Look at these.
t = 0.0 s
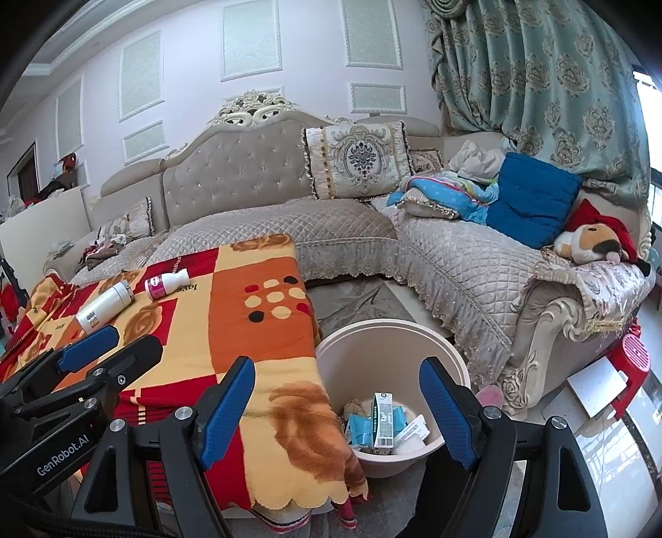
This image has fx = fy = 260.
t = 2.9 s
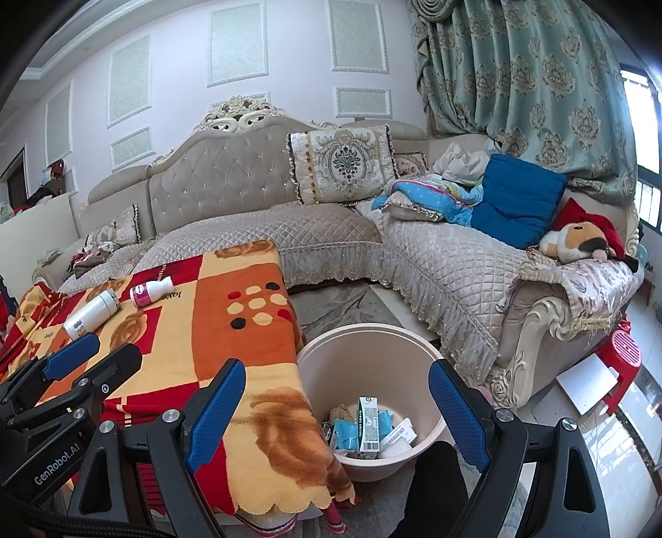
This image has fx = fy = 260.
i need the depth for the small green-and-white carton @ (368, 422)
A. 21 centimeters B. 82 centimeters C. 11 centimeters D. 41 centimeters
D
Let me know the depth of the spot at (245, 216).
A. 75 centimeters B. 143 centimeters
B
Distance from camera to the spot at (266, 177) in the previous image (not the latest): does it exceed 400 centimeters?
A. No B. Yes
A
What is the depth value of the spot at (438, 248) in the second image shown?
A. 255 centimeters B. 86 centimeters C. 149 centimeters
B
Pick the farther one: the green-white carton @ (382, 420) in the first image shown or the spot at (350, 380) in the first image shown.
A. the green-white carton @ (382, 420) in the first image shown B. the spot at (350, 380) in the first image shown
B
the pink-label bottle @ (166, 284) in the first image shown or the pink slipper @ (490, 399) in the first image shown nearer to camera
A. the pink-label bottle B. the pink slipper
A
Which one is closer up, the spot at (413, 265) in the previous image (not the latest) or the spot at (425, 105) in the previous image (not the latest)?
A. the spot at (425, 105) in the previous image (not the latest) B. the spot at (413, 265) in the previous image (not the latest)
B
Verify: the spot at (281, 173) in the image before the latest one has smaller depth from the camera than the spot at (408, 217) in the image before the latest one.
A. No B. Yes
A
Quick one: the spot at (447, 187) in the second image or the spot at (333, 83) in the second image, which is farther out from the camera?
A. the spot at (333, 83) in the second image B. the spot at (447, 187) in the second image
A
